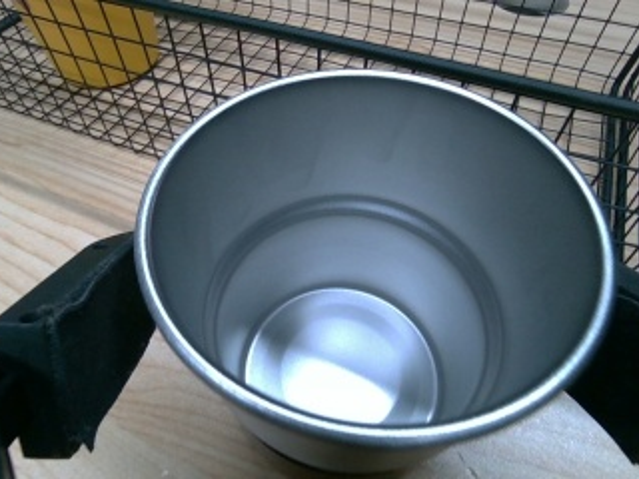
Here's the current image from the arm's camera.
depth reading for the spot at (116, 222)	177 mm.
distance from camera to the steel cup seen at (374, 270)	133 mm.
camera-to-spot at (490, 200) distance	99 mm.
sensor-to-spot at (250, 246) distance	116 mm.
the spot at (212, 116) distance from viewpoint	78 mm.
range to the spot at (326, 46)	115 mm.
the spot at (310, 204) range from camera	120 mm.
